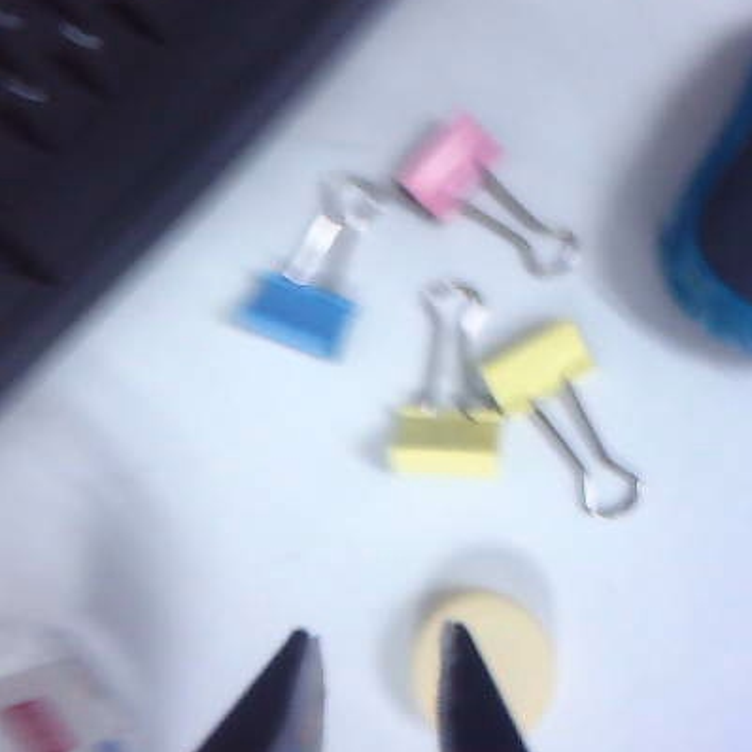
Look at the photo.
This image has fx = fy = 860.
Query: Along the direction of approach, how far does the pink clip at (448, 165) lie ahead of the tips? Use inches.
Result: Roughly 5.8 inches.
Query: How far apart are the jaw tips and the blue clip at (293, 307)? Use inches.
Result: Roughly 5.2 inches.
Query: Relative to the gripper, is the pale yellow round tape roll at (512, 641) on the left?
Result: No.
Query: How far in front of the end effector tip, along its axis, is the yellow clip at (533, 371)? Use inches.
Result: Roughly 4.4 inches.
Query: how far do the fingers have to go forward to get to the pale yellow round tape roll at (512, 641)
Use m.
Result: Roughly 0.069 metres.
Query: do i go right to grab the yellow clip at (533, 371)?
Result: Yes.
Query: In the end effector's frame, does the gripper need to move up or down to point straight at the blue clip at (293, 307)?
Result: Down.
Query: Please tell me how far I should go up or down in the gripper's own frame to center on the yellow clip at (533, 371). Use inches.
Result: 1.4 inches down.
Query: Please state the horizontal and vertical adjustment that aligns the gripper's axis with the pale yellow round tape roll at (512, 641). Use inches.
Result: 0.7 inches right / 3.2 inches down.
